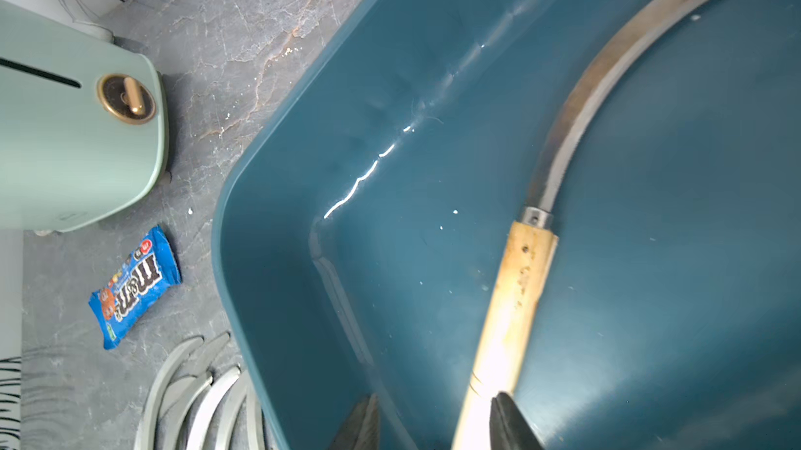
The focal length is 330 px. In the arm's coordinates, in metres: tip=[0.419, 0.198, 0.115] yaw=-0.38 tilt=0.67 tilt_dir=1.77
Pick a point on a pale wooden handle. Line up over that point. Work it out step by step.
Pale wooden handle: at (512, 318)
Spot straight below the gripper: (495, 349)
Offset right in the image ≈ 0.008 m
Offset up in the image ≈ 0.014 m
Image right, in the arm's axes = (cos(yaw), sin(yaw)) = (cos(-0.38), sin(-0.38)) = (0.929, -0.371)
Image up, in the arm's axes = (-sin(yaw), cos(yaw)) = (0.371, 0.929)
Move = offset right * image right + offset up * image up = 0.008 * (0.929, -0.371) + 0.014 * (0.371, 0.929) = (0.013, 0.010) m
Target = tip + move = (0.419, 0.198) + (0.013, 0.010) = (0.432, 0.208) m
Distance to move = sqrt(0.013^2 + 0.010^2) = 0.016 m
Lined up already (within 0.02 m)? 0.016 < 0.02, so yes
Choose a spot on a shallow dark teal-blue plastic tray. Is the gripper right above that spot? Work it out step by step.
Shallow dark teal-blue plastic tray: at (735, 236)
Spot straight below the gripper: (495, 349)
Offset right in the image ≈ 0.103 m
Offset up in the image ≈ 0.051 m
Image right, in the arm's axes = (cos(yaw), sin(yaw)) = (cos(-0.38), sin(-0.38)) = (0.929, -0.371)
Image up, in the arm's axes = (-sin(yaw), cos(yaw)) = (0.371, 0.929)
Move = offset right * image right + offset up * image up = 0.103 * (0.929, -0.371) + 0.051 * (0.371, 0.929) = (0.115, 0.009) m
Target = tip + move = (0.419, 0.198) + (0.115, 0.009) = (0.534, 0.207) m
Distance to move = sqrt(0.115^2 + 0.009^2) = 0.115 m
Lined up (within 0.02 m)? 0.115 >= 0.02, so no
